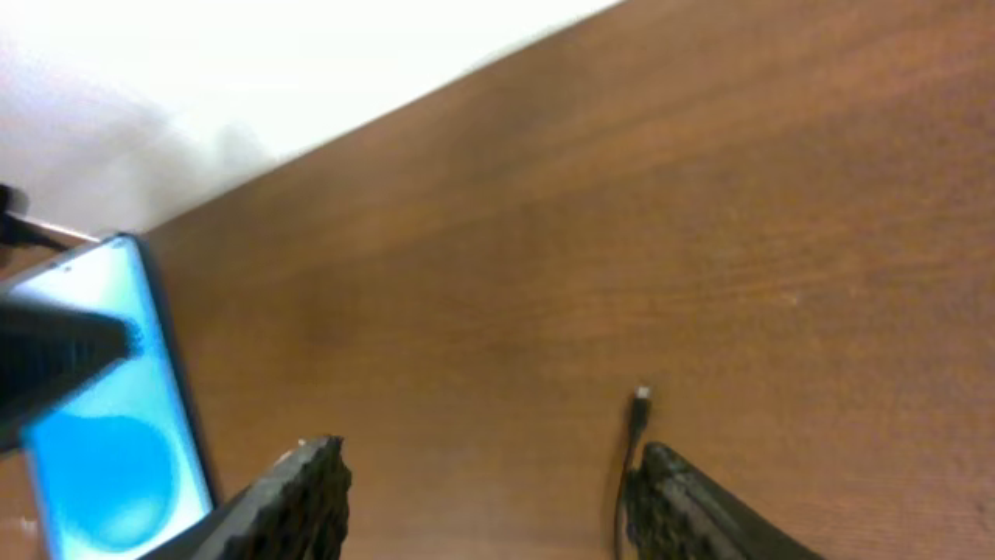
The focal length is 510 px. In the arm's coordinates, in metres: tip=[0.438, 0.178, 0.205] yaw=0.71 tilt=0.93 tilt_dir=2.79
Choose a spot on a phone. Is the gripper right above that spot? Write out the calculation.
Phone: at (112, 445)
Going straight down, the gripper lands at: (720, 462)
Offset right in the picture ≈ -0.205 m
Offset up in the picture ≈ 0.004 m
Picture right, in the arm's axes = (cos(yaw), sin(yaw)) = (cos(0.71), sin(0.71)) = (0.758, 0.652)
Picture up, in the arm's axes = (-sin(yaw), cos(yaw)) = (-0.652, 0.758)
Move = offset right × picture right + offset up × picture up = -0.205 × (0.758, 0.652) + 0.004 × (-0.652, 0.758) = (-0.158, -0.131) m
New position = tip + move = (0.438, 0.178) + (-0.158, -0.131) = (0.280, 0.047) m
Distance to move = √((-0.158)² + (-0.131)²) = 0.205 m
Lined up (within 0.02 m)? 0.205 ≥ 0.02, so no
